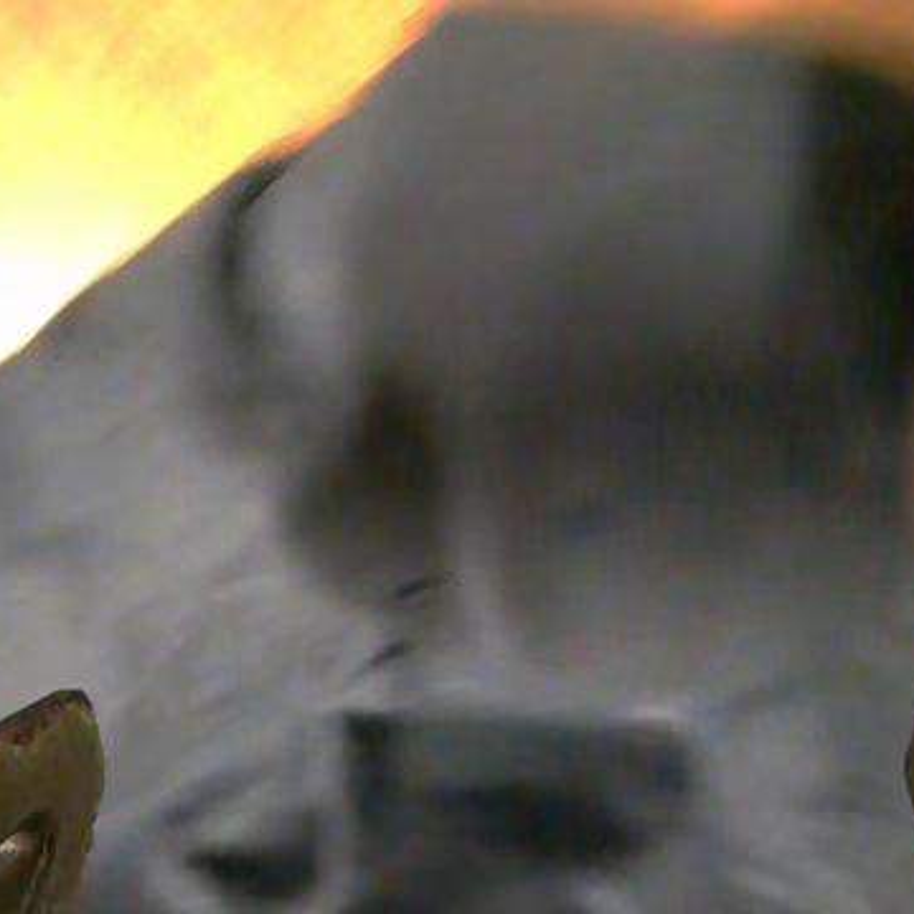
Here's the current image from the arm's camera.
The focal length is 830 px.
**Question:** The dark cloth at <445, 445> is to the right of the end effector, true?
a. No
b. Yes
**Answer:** a.

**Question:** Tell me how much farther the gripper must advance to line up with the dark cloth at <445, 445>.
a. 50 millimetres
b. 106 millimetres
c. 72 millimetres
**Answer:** b.

